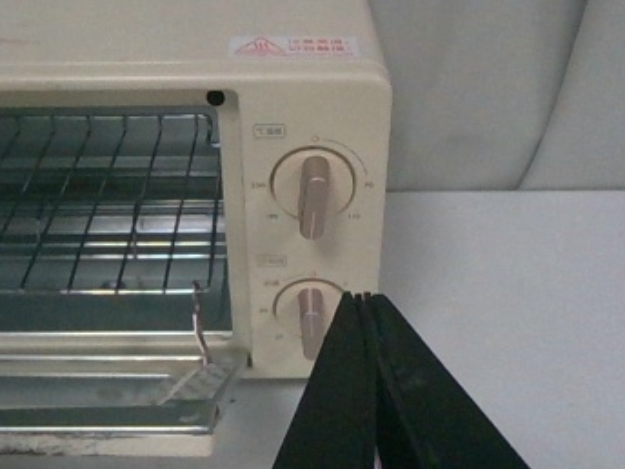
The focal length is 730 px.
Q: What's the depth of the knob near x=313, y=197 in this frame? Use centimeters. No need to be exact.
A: 31 cm
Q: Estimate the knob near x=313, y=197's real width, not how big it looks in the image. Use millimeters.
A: 37 mm
